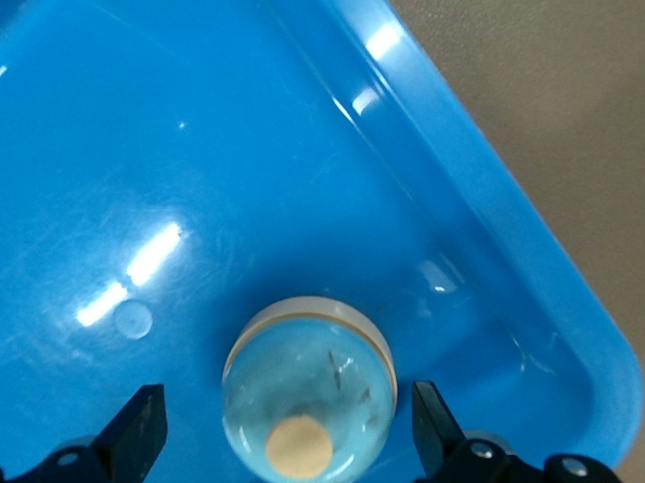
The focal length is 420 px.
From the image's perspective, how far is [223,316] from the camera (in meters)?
0.161

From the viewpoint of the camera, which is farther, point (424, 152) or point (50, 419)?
point (50, 419)

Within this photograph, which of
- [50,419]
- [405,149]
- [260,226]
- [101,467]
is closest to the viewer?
[101,467]

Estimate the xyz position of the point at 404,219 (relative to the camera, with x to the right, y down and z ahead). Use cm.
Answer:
(2.9, -0.8, 15.0)

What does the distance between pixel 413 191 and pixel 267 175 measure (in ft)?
0.169

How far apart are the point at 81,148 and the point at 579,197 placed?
0.588 feet

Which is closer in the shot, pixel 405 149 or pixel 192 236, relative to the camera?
pixel 405 149

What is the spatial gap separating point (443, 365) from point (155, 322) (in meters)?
0.113

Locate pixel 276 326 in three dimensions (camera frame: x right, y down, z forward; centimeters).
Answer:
(-1.5, 2.8, 13.9)

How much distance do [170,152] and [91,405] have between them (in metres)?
0.111

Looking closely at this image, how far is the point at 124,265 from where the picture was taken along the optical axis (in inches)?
6.23

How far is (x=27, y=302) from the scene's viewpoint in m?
0.163

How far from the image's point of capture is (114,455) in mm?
113

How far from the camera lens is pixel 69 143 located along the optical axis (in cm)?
15.0

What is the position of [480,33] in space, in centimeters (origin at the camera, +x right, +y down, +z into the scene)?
(5.3, -7.0, 13.9)

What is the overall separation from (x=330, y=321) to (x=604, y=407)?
88 mm

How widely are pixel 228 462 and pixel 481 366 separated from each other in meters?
0.111

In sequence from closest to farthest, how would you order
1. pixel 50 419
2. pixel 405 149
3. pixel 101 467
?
1. pixel 101 467
2. pixel 405 149
3. pixel 50 419

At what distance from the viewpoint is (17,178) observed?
0.504ft

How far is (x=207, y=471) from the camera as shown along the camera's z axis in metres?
0.176

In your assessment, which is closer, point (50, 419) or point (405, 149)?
point (405, 149)

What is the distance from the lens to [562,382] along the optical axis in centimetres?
13.9

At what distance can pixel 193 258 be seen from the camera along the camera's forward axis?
0.157m
